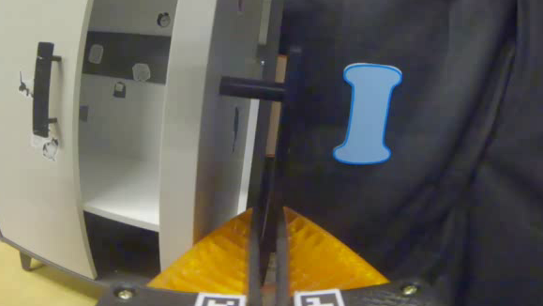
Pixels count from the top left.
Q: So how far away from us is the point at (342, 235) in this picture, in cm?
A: It's roughly 86.8 centimeters from the lens.
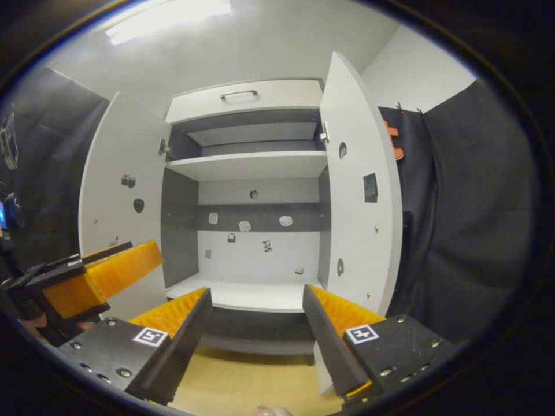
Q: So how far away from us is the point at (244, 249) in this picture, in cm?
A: It's roughly 72.2 centimeters from the lens.
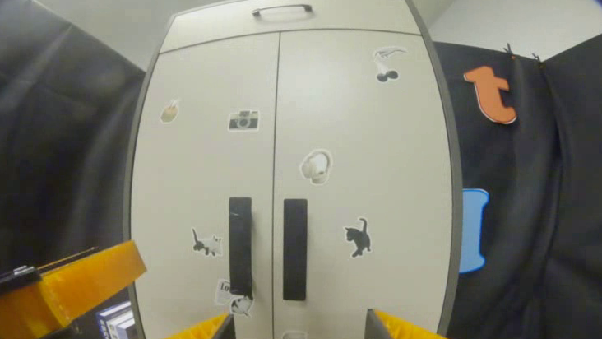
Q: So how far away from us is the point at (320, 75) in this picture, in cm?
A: It's roughly 39.2 centimeters from the lens.
